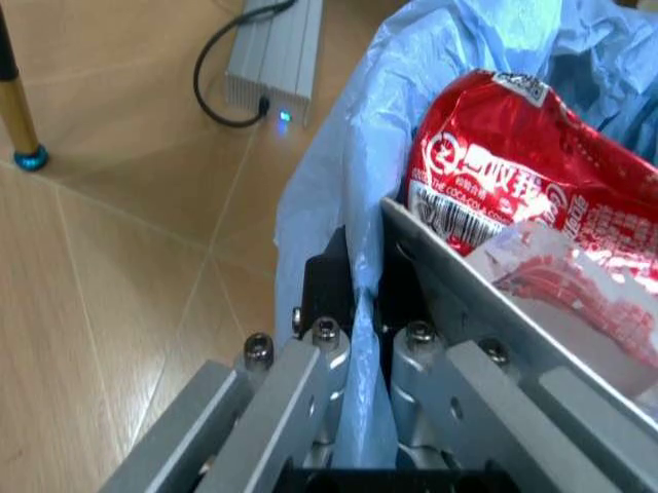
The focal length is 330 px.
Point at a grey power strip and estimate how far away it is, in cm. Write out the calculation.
Position in the image: (275, 48)
Edge pixels: (232, 52), (315, 63)
Size in pixels = √((315 − 232)² + (63 − 52)²) = 84 px
Physical size ≈ 13.3 cm
Distance = focal length × physical size / size in pixels = 330 × 13.3 / 84 = 52.2 cm
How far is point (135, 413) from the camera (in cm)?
34.1
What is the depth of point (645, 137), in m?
0.142
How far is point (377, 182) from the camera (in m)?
0.095
